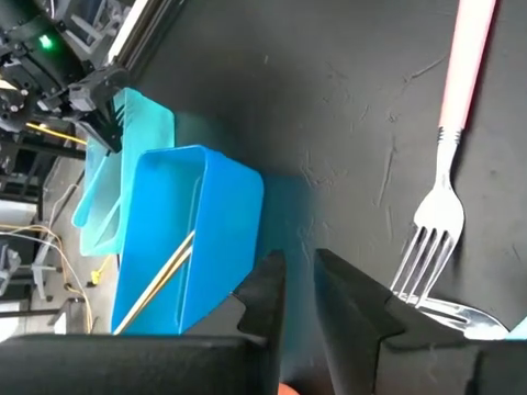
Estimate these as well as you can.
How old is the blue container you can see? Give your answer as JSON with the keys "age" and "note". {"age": null, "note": "I can't tell its age from a photo."}
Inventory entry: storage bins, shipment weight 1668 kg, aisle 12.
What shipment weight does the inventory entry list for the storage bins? The listed shipment weight is 1668 kg.
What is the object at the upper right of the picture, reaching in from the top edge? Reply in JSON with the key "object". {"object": "fork"}
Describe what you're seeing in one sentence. My dark gripper is over a scuffed black tabletop with cutlery on the right and blue and turquoise containers on the left, while another robot arm and some cables are visible in the background.
Left or right of the gripper: the pink-handled fork at (445, 165)? right
